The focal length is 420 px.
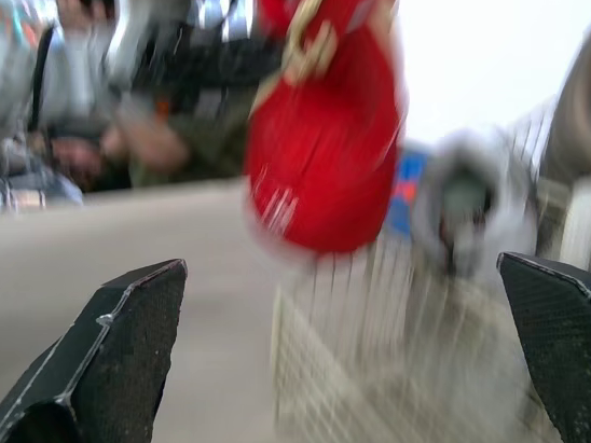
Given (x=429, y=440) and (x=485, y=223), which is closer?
(x=485, y=223)

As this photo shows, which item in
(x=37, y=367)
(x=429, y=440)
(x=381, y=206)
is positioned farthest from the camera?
(x=429, y=440)

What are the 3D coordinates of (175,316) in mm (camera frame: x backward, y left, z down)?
(-94, 27, 21)

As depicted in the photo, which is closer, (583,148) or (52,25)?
(583,148)

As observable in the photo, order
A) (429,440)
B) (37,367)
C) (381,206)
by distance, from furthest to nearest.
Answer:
(429,440)
(381,206)
(37,367)

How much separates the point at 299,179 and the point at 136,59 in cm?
12.2

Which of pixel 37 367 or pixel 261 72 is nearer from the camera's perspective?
pixel 37 367

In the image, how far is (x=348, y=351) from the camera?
34.6cm

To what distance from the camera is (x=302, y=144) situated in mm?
190

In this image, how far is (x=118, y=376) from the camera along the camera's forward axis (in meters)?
0.07

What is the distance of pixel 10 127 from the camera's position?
12.04 inches

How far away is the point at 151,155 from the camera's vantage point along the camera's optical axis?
0.88 m

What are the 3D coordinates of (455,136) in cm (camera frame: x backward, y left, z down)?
(-21.1, -8.0, -4.3)

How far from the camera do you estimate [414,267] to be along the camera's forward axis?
0.24 metres

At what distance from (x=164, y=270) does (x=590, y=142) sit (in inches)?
7.98

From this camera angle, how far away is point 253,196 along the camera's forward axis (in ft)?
0.66

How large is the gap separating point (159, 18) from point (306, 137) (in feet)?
0.39

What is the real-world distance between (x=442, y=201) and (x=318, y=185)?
79 mm

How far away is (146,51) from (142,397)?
8.22 inches

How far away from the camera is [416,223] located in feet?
0.74

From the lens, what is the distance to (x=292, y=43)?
0.18 m

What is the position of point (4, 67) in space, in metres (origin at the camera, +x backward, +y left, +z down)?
(-0.295, 0.200, -0.106)

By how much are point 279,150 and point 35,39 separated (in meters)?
0.22
